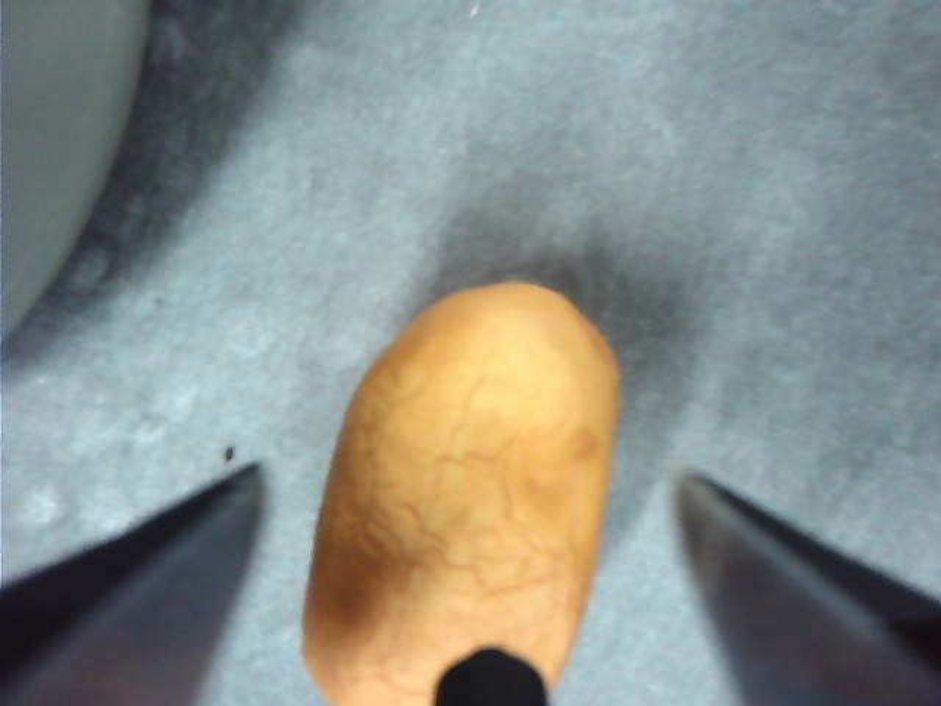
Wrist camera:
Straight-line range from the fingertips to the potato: 2.3 cm.
